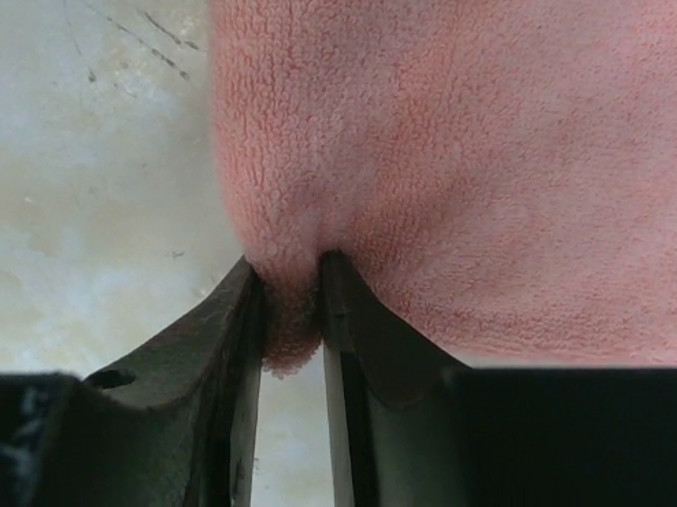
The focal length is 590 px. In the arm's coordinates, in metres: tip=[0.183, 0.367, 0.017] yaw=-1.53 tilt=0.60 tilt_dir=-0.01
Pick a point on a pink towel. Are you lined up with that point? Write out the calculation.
Pink towel: at (555, 41)
Going straight down, the gripper lands at: (295, 263)
Error right in the image: about 0.056 m
Error up in the image: about 0.055 m
Image right, in the arm's axes = (cos(yaw), sin(yaw)) = (cos(-1.53), sin(-1.53)) = (0.041, -0.999)
Image up, in the arm's axes = (-sin(yaw), cos(yaw)) = (0.999, 0.041)
Move = error right * image right + error up * image up = 0.056 * (0.041, -0.999) + 0.055 * (0.999, 0.041) = (0.057, -0.054) m
Goal = tip + move = (0.183, 0.367) + (0.057, -0.054) = (0.240, 0.313) m
Length of the move = sqrt(0.057^2 + (-0.054)^2) = 0.079 m
Lined up (within 0.02 m)? 0.079 >= 0.02, so no
